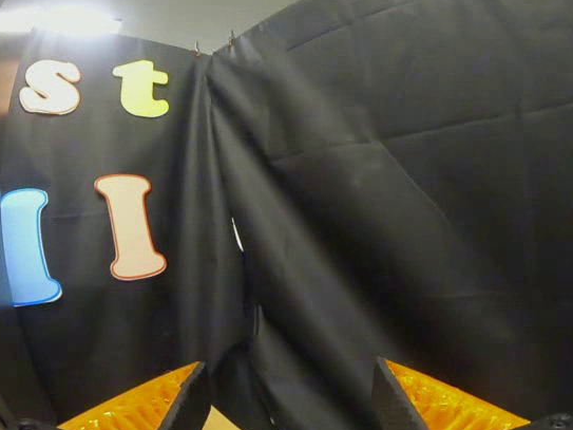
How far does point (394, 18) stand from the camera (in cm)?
62.4

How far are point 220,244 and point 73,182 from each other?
18.31 inches

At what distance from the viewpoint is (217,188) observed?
3.376ft

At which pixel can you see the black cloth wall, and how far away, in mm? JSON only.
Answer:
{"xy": [509, 206], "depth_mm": 476}

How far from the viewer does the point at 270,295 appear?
2.960ft

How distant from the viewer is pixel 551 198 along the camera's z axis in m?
0.42

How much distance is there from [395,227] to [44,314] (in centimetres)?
77.2

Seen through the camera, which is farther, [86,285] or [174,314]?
[174,314]

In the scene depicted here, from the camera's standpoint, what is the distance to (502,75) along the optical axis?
0.47 metres

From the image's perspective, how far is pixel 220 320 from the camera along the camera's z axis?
0.90m

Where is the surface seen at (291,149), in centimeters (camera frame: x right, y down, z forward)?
(1.4, -19.1, 84.6)

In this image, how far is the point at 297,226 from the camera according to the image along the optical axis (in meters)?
0.86

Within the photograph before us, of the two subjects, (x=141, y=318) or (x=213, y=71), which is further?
(x=213, y=71)

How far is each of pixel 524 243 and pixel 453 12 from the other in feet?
1.79

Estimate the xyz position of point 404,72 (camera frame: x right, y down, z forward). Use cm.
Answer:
(24.9, -34.4, 62.0)

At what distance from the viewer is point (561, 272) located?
15.66 inches

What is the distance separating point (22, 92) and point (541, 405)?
55.51 inches

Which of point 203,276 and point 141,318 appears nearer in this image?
point 141,318
